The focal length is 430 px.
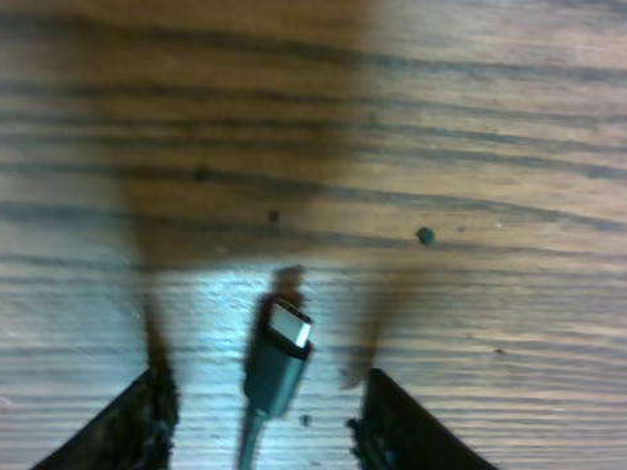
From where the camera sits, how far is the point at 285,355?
90 mm

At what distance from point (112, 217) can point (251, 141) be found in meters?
0.028

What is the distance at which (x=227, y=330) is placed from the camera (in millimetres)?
90

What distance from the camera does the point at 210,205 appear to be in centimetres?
7.4

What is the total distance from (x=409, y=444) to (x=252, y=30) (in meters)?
0.067

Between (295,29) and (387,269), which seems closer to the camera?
(295,29)

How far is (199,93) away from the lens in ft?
0.212

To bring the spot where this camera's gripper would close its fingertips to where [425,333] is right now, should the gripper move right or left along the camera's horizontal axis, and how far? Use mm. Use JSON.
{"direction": "right", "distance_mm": 34}

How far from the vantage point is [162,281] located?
0.266ft

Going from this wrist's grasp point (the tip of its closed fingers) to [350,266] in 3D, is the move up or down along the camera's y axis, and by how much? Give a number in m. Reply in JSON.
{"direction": "up", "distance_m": 0.028}

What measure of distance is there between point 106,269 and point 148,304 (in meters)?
0.011

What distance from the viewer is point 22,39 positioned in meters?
0.057

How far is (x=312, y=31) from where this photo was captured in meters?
0.063

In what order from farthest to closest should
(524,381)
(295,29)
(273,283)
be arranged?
(524,381), (273,283), (295,29)

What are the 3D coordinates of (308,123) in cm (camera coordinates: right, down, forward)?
(-0.1, -1.8, 7.0)

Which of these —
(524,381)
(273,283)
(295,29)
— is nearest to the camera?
(295,29)

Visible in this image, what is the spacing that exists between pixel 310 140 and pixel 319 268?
0.026 metres

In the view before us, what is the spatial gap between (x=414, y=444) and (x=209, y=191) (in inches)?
2.04

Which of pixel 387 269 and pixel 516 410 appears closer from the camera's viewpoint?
pixel 387 269

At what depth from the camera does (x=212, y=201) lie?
0.243ft

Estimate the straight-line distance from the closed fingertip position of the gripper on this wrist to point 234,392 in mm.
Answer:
12

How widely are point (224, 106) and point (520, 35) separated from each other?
1.86 inches

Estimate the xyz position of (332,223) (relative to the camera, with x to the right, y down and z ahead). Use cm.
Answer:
(0.3, -0.2, 8.0)

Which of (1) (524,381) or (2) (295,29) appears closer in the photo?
(2) (295,29)

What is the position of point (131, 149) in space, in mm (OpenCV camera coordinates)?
(-30, -14, 67)

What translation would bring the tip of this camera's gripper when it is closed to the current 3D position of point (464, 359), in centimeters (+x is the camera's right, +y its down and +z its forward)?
(4.5, -0.4, 1.1)

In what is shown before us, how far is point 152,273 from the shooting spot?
0.262ft
